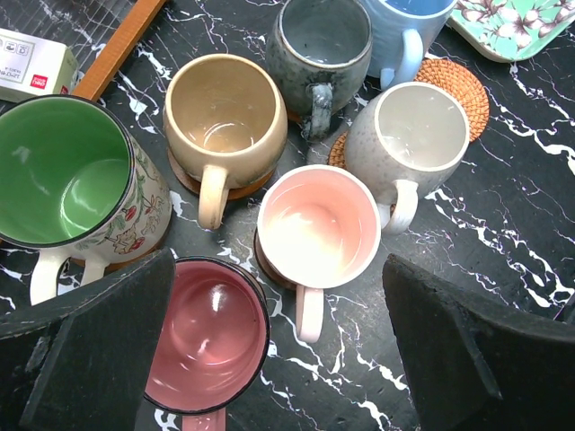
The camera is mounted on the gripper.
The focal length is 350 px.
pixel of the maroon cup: x=202, y=333
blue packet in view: no
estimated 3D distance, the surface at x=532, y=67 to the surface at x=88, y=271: 51.5 cm
